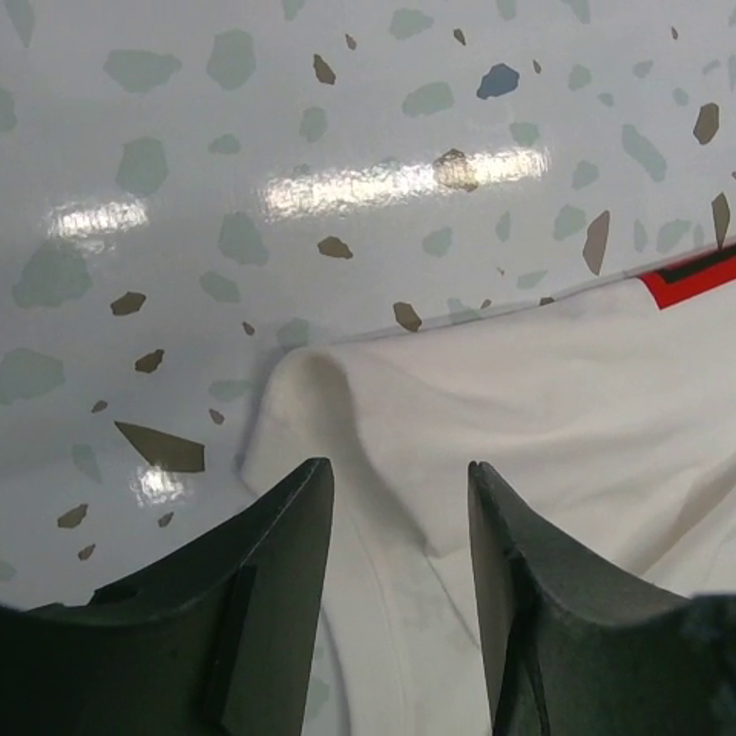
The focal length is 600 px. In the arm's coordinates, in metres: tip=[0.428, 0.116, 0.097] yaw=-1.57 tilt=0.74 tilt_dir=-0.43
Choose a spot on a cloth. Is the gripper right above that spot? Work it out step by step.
Cloth: at (692, 436)
Going straight down, the gripper lands at: (326, 399)
Offset right in the picture ≈ 0.189 m
Offset up in the picture ≈ -0.035 m
Picture right, in the arm's axes = (cos(yaw), sin(yaw)) = (cos(-1.57), sin(-1.57)) = (0.001, -1.000)
Picture up, in the arm's axes = (-sin(yaw), cos(yaw)) = (1.000, 0.001)
Move = offset right · picture right + offset up · picture up = 0.189 · (0.001, -1.000) + (-0.035) · (1.000, 0.001) = (-0.035, -0.189) m
New position = tip + move = (0.428, 0.116) + (-0.035, -0.189) = (0.393, -0.073) m
Distance to move = √((-0.035)² + (-0.189)²) = 0.192 m
Lined up (within 0.02 m)? 0.192 ≥ 0.02, so no
